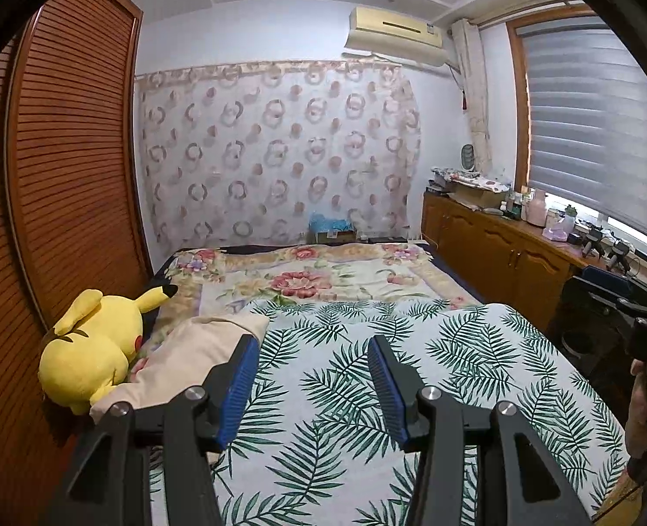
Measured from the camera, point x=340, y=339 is 0.4 m away.
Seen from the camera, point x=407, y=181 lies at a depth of 2.2 m.
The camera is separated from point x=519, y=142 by 1.5 m.
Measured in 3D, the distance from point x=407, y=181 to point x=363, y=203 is 0.4 m.
